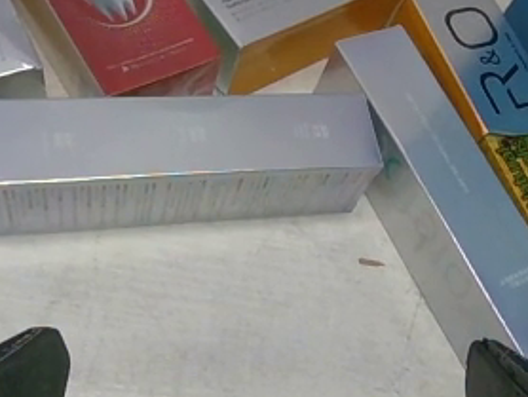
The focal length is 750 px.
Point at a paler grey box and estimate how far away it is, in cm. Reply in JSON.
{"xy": [489, 282], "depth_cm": 30.3}
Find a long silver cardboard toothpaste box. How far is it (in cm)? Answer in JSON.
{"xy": [105, 162], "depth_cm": 28.2}
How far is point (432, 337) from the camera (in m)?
0.33
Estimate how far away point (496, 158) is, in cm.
33.7
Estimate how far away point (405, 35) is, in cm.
34.7
